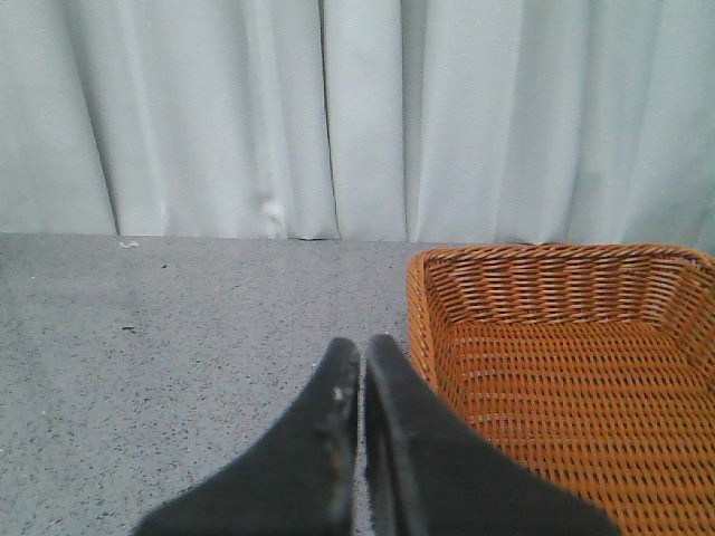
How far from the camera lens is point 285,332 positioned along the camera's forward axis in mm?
480

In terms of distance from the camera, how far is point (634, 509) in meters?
0.292

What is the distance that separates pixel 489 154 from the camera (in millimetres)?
588

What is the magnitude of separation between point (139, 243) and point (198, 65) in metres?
0.223

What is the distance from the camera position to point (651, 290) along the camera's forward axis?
45.4 cm

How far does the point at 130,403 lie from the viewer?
0.399 m

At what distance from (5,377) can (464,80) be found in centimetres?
48.2

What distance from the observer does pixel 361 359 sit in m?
0.314

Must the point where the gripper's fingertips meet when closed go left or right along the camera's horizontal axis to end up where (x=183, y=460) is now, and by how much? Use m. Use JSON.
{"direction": "left", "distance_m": 0.109}

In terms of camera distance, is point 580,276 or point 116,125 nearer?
point 580,276

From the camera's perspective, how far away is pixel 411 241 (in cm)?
65.1

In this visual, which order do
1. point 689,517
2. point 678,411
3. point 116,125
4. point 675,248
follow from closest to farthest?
point 689,517 < point 678,411 < point 675,248 < point 116,125

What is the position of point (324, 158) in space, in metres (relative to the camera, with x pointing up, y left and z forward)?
(0.096, 0.037, 0.605)

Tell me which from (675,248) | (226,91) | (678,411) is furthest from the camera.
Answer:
(226,91)

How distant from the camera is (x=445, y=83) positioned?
22.11 inches

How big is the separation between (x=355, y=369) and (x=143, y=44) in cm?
58.4

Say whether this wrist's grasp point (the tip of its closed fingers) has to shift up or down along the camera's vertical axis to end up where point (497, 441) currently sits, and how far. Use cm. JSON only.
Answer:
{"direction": "down", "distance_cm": 8.7}

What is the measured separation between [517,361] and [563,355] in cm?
3.5

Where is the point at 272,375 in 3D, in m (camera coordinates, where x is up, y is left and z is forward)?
(-0.100, 0.066, 0.425)

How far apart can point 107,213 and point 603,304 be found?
0.563m

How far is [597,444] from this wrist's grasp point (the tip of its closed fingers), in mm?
275

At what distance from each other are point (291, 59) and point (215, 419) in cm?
35.8

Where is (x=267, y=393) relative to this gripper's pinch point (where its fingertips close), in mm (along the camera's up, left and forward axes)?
(-76, 66, 289)

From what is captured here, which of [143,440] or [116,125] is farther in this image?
[116,125]

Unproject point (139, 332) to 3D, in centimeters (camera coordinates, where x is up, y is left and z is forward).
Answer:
(-7.6, 19.2, 48.5)

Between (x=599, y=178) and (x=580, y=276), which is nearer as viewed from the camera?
(x=580, y=276)

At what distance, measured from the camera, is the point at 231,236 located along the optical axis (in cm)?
67.4
